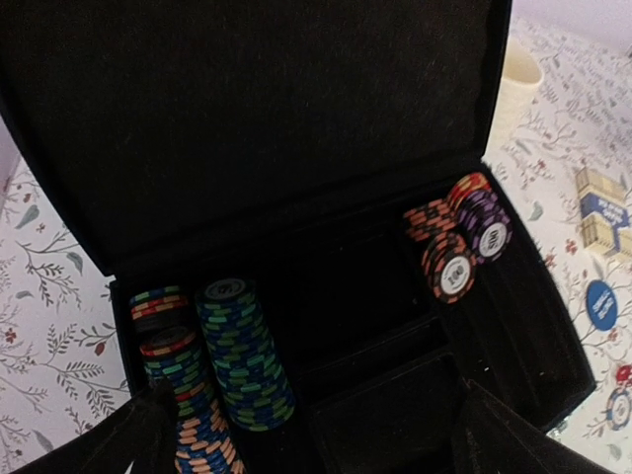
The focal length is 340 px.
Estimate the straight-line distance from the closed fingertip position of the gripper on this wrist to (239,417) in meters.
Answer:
0.095

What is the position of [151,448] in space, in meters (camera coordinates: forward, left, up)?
(0.076, 0.047, -0.063)

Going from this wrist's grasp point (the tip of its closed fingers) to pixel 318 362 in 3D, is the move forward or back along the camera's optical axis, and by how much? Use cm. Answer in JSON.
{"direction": "forward", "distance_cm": 10.0}

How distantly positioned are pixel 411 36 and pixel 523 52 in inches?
7.00

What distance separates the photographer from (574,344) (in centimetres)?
18.6

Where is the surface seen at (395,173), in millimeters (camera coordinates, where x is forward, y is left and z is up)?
(229, -58, 41)

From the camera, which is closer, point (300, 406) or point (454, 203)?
point (300, 406)

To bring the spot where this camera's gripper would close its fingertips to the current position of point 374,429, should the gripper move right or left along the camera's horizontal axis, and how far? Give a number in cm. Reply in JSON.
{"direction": "right", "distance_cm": 3.8}

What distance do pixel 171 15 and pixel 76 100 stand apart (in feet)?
0.201

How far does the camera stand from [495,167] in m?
0.286

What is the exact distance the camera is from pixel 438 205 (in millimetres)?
213

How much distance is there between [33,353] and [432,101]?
1.178 feet

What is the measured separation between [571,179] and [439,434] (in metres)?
0.294

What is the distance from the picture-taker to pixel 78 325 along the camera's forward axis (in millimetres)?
210

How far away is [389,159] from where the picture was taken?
227 mm

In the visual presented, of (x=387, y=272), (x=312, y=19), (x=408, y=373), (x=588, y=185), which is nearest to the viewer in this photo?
(x=312, y=19)

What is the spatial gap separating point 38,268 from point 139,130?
0.618 ft

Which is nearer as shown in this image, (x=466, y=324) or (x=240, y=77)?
(x=240, y=77)

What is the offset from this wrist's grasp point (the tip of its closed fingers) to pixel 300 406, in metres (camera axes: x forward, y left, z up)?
(0.084, 0.007, -0.049)

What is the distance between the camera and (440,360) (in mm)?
197

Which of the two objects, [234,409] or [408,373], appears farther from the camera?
[408,373]

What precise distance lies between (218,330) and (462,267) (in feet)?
0.527

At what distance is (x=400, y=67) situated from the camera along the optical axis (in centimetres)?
18.0

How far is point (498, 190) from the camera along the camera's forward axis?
0.234 metres

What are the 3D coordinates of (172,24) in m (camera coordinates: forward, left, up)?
(0.123, 0.063, 0.094)

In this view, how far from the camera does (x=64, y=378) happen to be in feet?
0.628

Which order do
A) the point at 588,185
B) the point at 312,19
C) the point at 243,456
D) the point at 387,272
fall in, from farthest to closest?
1. the point at 588,185
2. the point at 387,272
3. the point at 243,456
4. the point at 312,19
